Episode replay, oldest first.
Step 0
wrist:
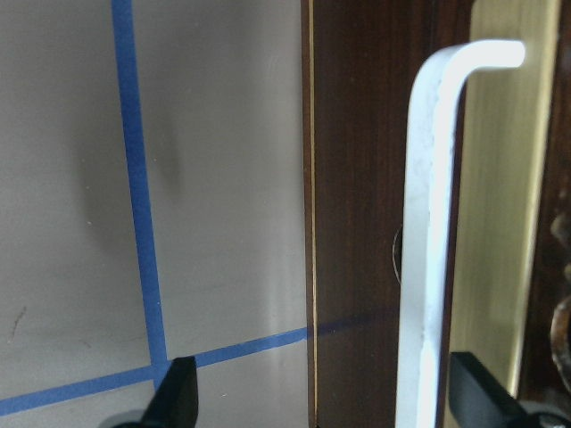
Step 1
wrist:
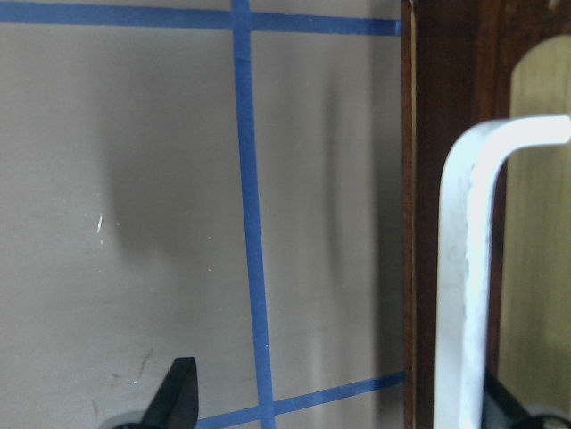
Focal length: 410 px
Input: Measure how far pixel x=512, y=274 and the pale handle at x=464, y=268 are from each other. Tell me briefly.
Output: 57 millimetres or so.
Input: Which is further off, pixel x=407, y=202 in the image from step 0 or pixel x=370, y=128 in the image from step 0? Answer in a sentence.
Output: That's pixel x=370, y=128 in the image from step 0.
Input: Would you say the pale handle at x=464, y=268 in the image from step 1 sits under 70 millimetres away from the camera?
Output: no
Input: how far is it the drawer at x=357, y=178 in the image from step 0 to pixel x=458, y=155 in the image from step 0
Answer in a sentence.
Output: I get 80 millimetres.
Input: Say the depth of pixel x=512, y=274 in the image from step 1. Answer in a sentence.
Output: It's about 179 millimetres away.
